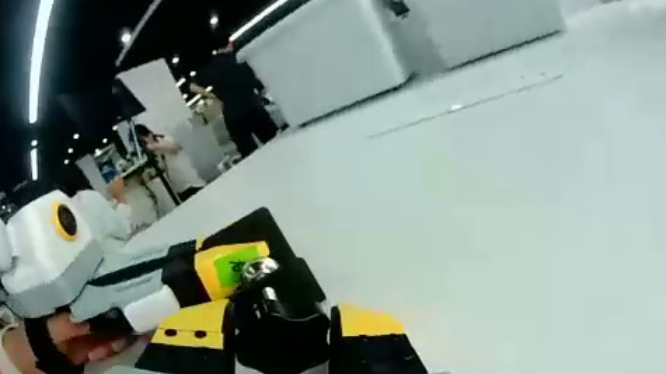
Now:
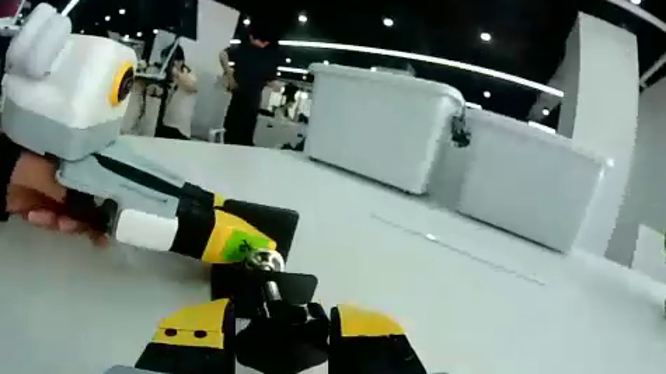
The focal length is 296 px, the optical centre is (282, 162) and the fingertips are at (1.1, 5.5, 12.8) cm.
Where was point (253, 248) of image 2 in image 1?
[244, 263]
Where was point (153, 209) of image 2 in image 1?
[146, 291]
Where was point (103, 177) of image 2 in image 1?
[101, 295]
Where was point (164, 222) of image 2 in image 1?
[158, 294]
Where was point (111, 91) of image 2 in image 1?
[59, 233]
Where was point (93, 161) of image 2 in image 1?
[89, 289]
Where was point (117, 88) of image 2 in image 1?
[61, 228]
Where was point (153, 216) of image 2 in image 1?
[148, 297]
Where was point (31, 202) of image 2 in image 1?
[85, 350]
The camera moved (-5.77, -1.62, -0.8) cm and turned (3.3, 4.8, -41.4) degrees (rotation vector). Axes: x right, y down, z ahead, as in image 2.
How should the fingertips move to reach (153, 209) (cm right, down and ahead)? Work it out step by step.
Same point in image 1: (146, 291)
Lens distortion: too large to triangulate
Depth ~ 14.1 cm
Right of the camera ~ -6.7 cm
Down from the camera ~ 2.4 cm
From the fingertips = (right, down, depth) - fingertips = (-6.7, 2.4, 14.1) - (1.1, 5.5, 12.8) = (-7.8, -3.1, 1.3) cm
Is that point where the fingertips would close? no
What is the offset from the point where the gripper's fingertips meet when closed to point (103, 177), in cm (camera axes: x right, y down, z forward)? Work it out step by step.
Same point in image 1: (101, 295)
Lens distortion: too large to triangulate
Depth ~ 13.9 cm
Right of the camera ~ -9.7 cm
Down from the camera ~ 0.8 cm
From the fingertips = (right, down, depth) - fingertips = (-9.7, 0.8, 13.9) - (1.1, 5.5, 12.8) = (-10.8, -4.7, 1.1) cm
Is that point where the fingertips would close? no
